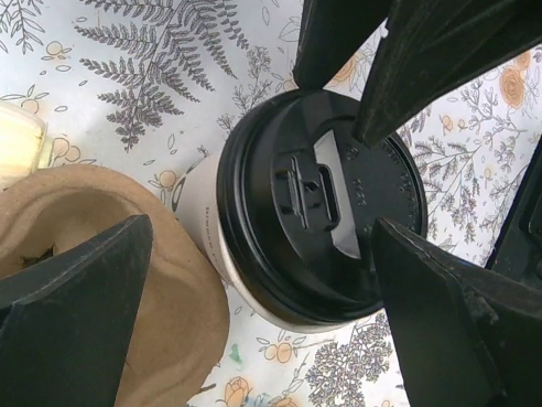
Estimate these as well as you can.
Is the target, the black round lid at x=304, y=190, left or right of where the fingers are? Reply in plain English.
My answer: right.
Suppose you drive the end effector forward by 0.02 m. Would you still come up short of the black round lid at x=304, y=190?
No
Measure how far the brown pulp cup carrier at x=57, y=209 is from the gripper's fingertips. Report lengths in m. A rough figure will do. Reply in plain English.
About 0.08 m from the brown pulp cup carrier at x=57, y=209.
